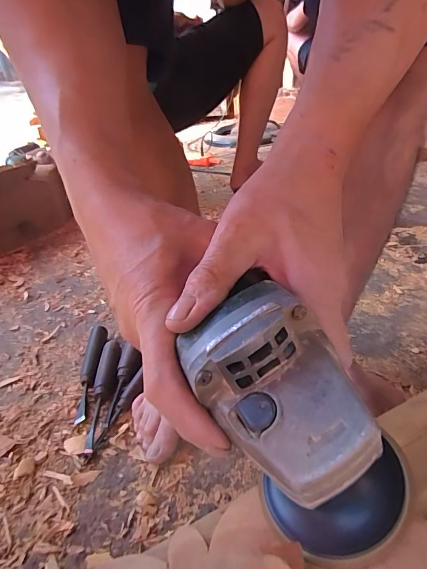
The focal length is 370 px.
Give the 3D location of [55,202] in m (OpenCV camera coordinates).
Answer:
(-0.470, -0.243, 1.127)

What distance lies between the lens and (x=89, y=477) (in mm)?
432

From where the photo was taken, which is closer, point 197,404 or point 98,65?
point 197,404

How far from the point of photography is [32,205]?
1031mm

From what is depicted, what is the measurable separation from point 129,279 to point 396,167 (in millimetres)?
280

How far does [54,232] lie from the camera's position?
1089mm

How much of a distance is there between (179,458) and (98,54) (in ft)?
1.342

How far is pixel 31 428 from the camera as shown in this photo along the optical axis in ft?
1.644

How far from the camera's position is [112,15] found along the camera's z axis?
0.884 feet

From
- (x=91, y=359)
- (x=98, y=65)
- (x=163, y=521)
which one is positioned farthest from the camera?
(x=91, y=359)

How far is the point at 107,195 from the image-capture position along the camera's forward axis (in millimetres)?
229

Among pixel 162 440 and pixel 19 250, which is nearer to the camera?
pixel 162 440

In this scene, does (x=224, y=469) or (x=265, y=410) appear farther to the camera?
(x=224, y=469)

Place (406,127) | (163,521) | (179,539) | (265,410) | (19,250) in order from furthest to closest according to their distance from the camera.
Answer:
(19,250), (163,521), (406,127), (179,539), (265,410)

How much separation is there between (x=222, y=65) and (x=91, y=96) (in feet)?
2.811

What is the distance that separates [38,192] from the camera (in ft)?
3.464

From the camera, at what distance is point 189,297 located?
0.625 ft

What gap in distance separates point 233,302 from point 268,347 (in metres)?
0.032

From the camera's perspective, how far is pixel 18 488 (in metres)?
0.426

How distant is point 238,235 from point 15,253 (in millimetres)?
916

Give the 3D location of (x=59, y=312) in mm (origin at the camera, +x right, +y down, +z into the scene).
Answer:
(-301, 56, 733)

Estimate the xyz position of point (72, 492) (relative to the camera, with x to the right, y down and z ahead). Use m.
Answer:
(-0.160, 0.236, 0.416)

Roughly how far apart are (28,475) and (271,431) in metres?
0.409
